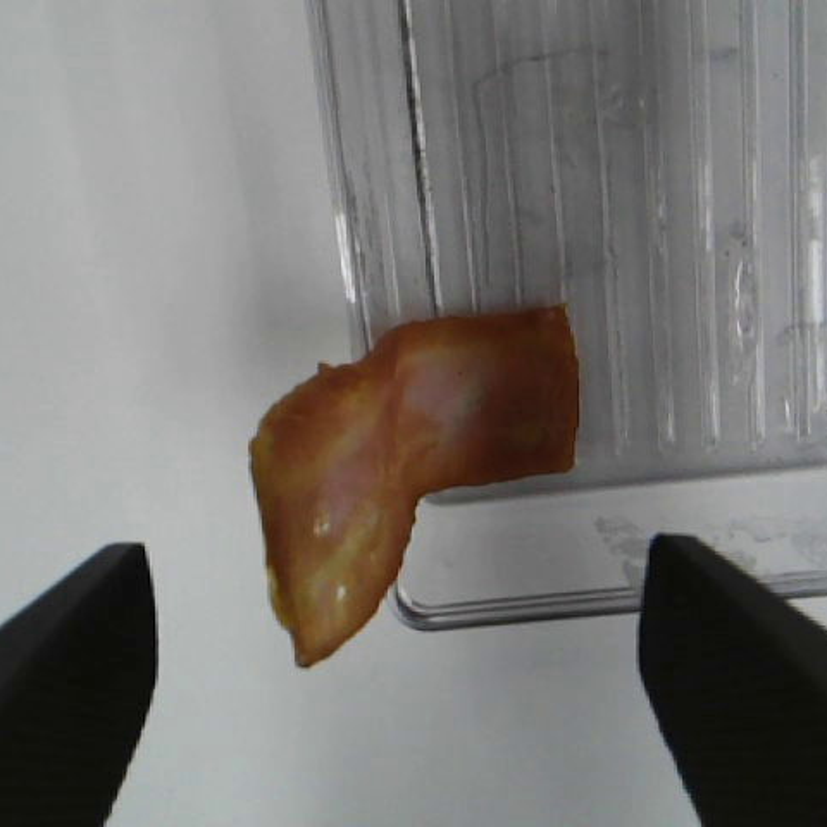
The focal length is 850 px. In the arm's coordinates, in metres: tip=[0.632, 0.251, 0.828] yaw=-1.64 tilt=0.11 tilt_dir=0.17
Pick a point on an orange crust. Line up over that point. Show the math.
Orange crust: pixel (460, 400)
Spot straight below the gripper: (396, 492)
Error right in the image ≈ 0.015 m
Error up in the image ≈ 0.003 m
Image right, in the arm's axes = (cos(yaw), sin(yaw)) = (cos(-1.64), sin(-1.64)) = (-0.069, -0.998)
Image up, in the arm's axes = (-sin(yaw), cos(yaw)) = (0.998, -0.069)
Move = error right × image right + error up × image up = 0.015 × (-0.069, -0.998) + 0.003 × (0.998, -0.069) = (0.002, -0.015) m
Goal = tip + move = (0.632, 0.251) + (0.002, -0.015) = (0.634, 0.236) m
Distance to move = √(0.002² + (-0.015)²) = 0.015 m
Lined up to begin with (within 0.02 m)? 0.015 < 0.02, so yes
